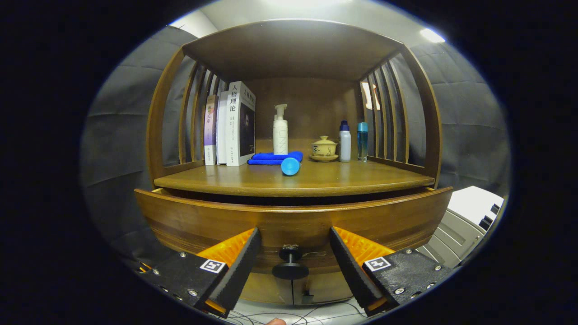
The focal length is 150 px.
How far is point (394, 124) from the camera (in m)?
0.301
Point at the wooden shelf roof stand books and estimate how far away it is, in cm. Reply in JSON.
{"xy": [230, 124], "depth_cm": 33.8}
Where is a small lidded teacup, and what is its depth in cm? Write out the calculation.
Location: (324, 149)
Endpoints: (312, 148), (336, 148)
Apparent size = 336 - 312 = 24 px
True size ~ 6.9 cm
Depth = focal length * true size / apparent size = 150 * 6.9 / 24 = 43.1 cm
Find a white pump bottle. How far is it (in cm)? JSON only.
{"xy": [280, 131], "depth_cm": 40.6}
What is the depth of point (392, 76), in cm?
24.7
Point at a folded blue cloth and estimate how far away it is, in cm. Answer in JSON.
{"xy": [271, 158], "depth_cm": 38.3}
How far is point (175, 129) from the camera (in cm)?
66.3
